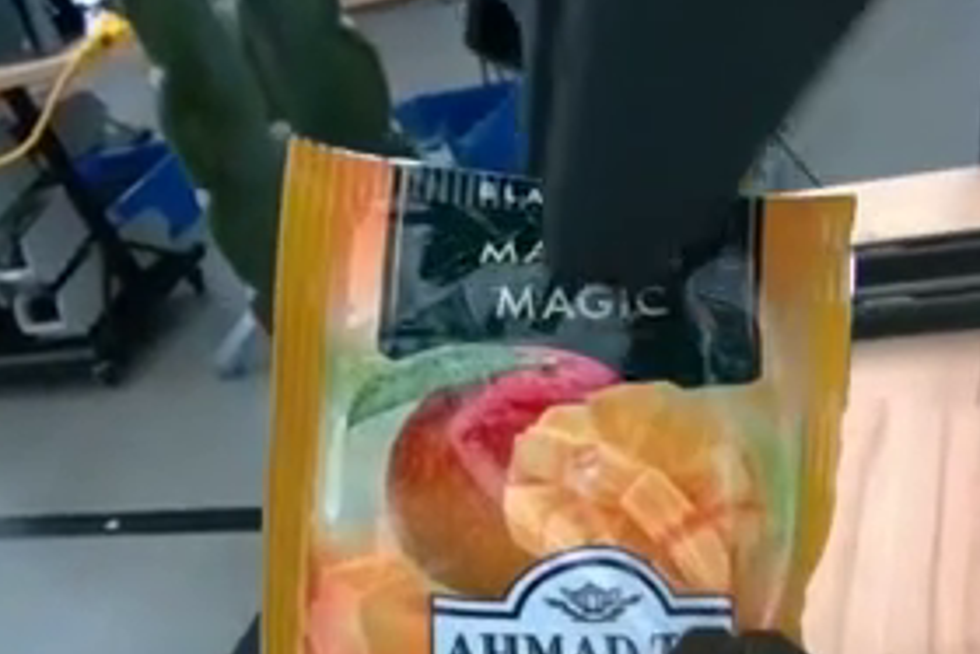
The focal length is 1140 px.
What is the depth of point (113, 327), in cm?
289.1
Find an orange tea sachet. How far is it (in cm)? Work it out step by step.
Pixel: (551, 442)
Opposite edges: (270, 488), (829, 516)
Span in the image = sqrt((829 - 270)^2 + (516 - 488)^2) = 560 px
True span: about 5.6 cm
Depth = focal length * true span / span in the image = 1140 * 5.6 / 560 = 11.4 cm
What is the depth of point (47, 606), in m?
2.218
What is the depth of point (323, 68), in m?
0.299
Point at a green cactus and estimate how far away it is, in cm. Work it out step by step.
Pixel: (264, 64)
Opposite edges: (158, 106), (341, 18)
Span in the image = sqrt((341 - 158)^2 + (106 - 18)^2) = 203 px
True span: about 5.3 cm
Depth = focal length * true span / span in the image = 1140 * 5.3 / 203 = 29.8 cm
